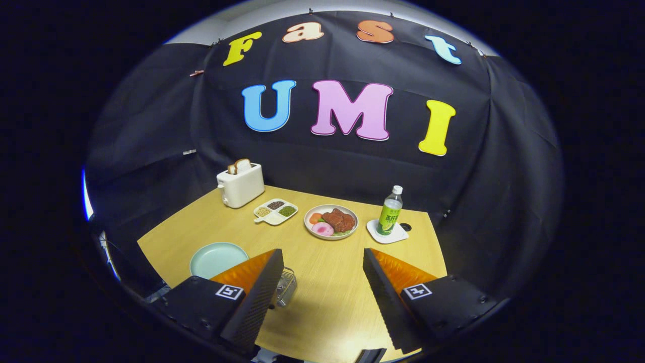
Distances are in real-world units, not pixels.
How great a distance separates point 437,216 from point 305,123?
2.944 ft

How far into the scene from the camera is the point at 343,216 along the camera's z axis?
619 millimetres

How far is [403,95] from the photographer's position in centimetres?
53.5

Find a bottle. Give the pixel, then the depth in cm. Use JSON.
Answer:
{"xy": [390, 210], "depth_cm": 48.6}

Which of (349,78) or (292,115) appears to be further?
(292,115)

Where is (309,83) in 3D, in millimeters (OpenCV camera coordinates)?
(-80, -541, 599)

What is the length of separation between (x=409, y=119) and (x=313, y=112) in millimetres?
425

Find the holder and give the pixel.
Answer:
[286, 287]

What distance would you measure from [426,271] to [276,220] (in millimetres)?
577

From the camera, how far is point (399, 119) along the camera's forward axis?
0.596 meters

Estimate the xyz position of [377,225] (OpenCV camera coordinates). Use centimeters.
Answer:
(18.0, 15.0, 55.4)

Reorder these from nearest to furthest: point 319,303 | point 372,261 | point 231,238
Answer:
point 372,261
point 319,303
point 231,238

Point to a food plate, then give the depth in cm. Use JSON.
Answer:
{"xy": [331, 222], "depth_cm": 59.1}

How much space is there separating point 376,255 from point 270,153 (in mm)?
832

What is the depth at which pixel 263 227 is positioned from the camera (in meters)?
0.581

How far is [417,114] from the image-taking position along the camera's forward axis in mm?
561

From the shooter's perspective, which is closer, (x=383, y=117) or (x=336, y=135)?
(x=383, y=117)

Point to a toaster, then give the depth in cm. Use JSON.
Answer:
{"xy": [241, 185], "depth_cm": 66.3}

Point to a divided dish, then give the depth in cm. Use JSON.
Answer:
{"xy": [275, 211], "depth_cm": 67.0}

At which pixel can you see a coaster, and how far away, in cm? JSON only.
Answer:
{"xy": [387, 234], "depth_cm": 53.4}

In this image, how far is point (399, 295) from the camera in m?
0.068

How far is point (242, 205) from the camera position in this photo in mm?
693

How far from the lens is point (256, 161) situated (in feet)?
2.897
